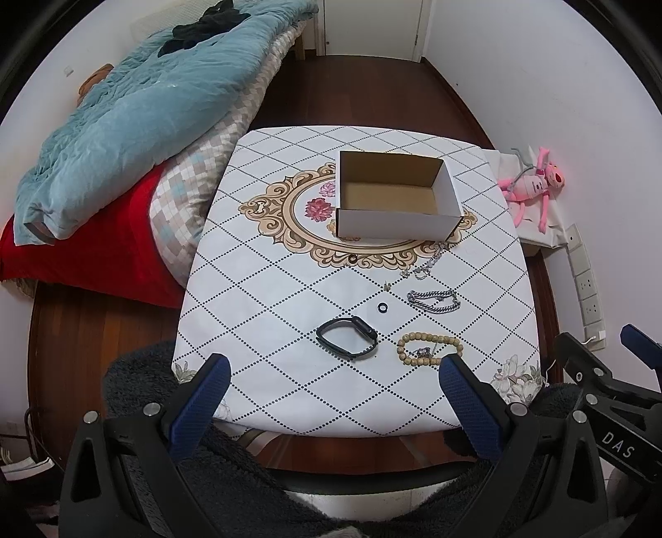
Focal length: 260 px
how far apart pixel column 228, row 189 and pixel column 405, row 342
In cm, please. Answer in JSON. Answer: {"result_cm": 39.3}
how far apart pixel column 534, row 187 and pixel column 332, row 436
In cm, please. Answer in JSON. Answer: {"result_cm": 97.6}
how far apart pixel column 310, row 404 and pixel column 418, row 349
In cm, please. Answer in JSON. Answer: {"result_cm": 15.8}
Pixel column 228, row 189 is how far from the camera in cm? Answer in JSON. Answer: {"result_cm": 41.6}
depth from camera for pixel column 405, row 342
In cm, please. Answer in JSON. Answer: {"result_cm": 32.1}
